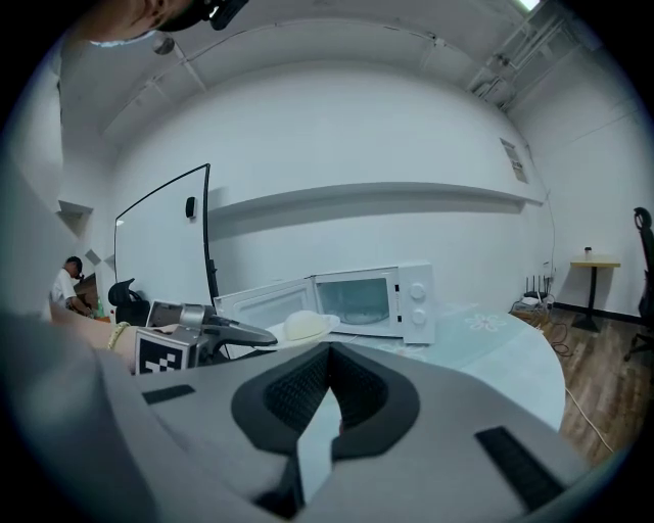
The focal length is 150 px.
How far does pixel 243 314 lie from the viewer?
0.382 m

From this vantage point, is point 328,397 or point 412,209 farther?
point 412,209

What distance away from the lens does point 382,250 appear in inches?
40.23

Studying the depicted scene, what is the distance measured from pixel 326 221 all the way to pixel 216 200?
0.740 meters

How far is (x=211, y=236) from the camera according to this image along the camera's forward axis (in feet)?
3.112

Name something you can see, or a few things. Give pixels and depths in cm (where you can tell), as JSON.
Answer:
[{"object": "plate", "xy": [332, 322]}, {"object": "person", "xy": [71, 287]}, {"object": "microwave", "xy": [373, 299], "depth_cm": 59.4}]

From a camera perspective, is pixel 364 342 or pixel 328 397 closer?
pixel 328 397

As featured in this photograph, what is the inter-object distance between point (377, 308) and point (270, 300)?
40.9 centimetres

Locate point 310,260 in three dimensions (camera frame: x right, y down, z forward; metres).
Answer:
(-0.119, -0.008, 0.993)

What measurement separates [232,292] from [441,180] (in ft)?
5.546

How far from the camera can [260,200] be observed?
0.869m

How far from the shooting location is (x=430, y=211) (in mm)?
1055

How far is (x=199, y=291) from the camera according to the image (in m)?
0.687

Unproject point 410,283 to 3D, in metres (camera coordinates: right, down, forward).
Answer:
(0.237, 0.062, 0.415)

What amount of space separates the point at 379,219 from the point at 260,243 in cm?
83.4

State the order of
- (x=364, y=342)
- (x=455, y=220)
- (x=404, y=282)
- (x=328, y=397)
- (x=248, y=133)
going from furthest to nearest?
(x=455, y=220), (x=248, y=133), (x=364, y=342), (x=404, y=282), (x=328, y=397)

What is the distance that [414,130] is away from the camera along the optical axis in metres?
0.905

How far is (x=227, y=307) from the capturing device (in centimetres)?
34.7
